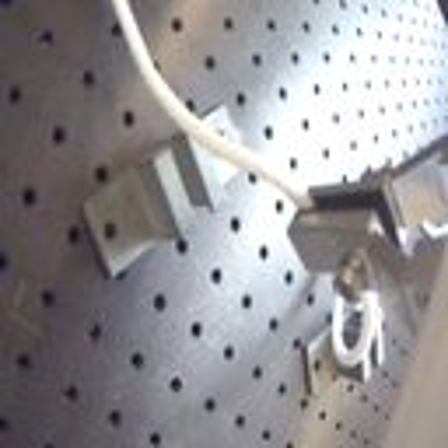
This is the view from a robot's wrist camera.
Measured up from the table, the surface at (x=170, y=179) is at 28 mm.
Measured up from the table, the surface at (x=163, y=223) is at 17 mm.
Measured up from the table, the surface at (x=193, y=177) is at 19 mm.
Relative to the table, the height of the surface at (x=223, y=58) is 0 mm.
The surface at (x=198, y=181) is 22 mm above the table.
